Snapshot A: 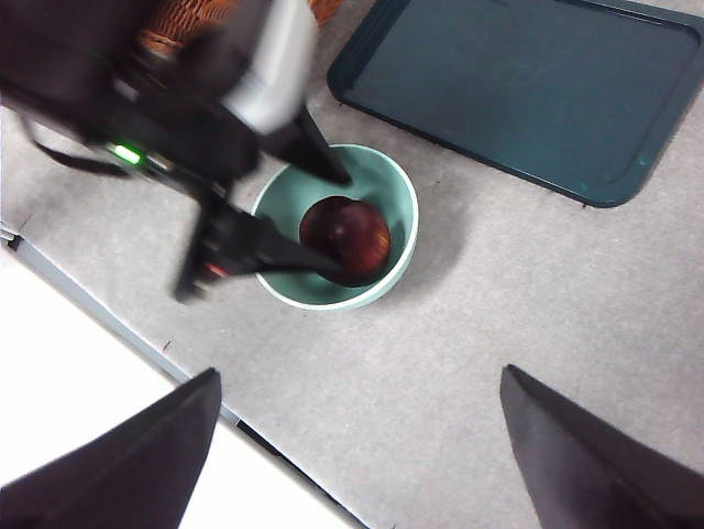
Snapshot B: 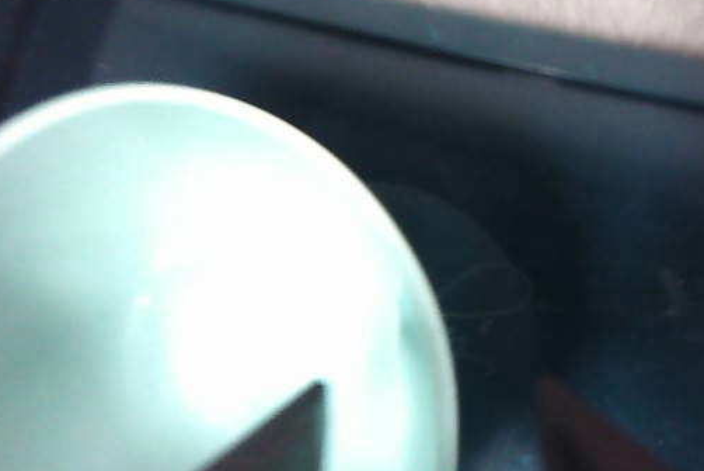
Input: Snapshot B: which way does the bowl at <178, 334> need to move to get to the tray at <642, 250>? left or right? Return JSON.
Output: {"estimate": "right"}
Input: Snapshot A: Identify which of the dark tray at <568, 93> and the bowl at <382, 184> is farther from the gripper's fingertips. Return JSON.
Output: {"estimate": "dark tray"}
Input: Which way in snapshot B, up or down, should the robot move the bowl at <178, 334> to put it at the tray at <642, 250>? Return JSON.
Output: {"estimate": "up"}
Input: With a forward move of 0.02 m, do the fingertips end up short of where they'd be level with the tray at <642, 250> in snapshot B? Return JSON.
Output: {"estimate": true}
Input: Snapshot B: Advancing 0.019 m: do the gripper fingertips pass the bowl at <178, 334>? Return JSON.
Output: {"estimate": false}
